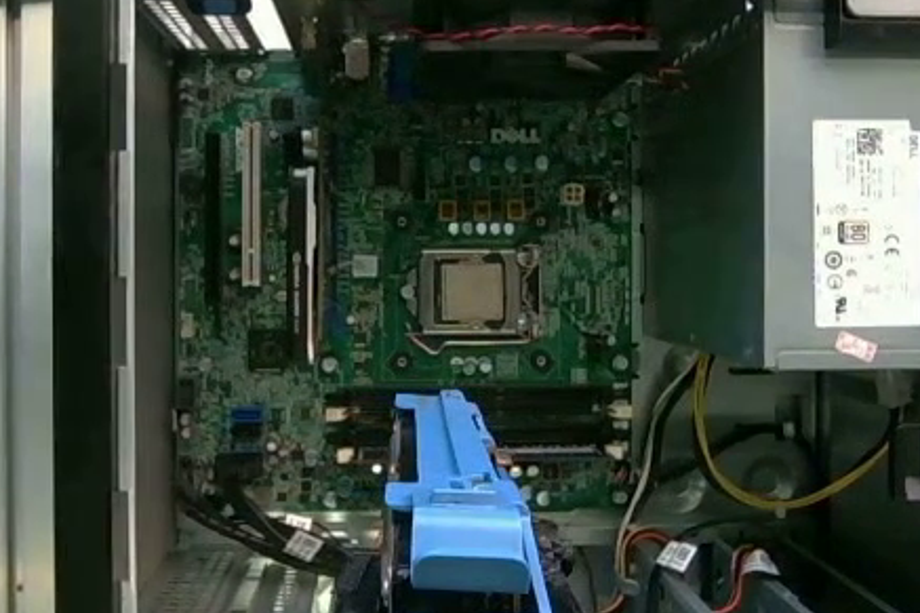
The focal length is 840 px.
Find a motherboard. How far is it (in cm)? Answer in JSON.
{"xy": [388, 236], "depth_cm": 44.6}
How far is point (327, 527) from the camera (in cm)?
44.3
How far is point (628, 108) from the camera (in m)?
0.452
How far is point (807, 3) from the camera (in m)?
0.310
